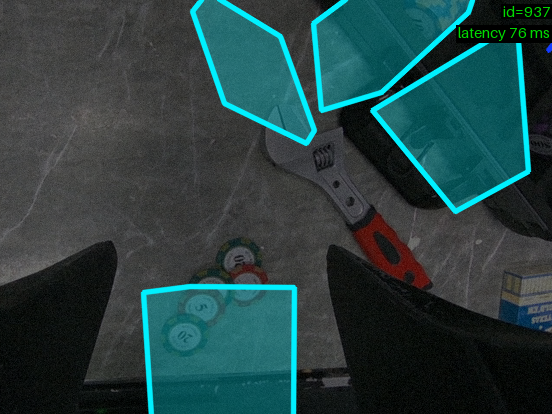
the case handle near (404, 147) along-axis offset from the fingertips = 17 cm
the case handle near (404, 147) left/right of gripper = right
